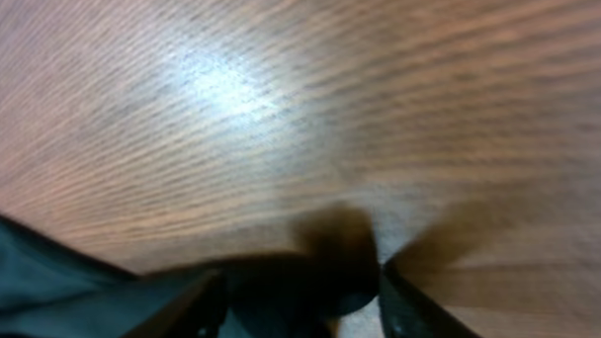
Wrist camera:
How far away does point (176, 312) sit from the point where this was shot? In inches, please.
2.6 in, roughly.
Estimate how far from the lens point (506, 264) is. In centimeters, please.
It's roughly 7.8 cm from the lens.
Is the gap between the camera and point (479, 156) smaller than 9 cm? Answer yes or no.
yes
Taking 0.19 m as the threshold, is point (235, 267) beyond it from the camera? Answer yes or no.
no
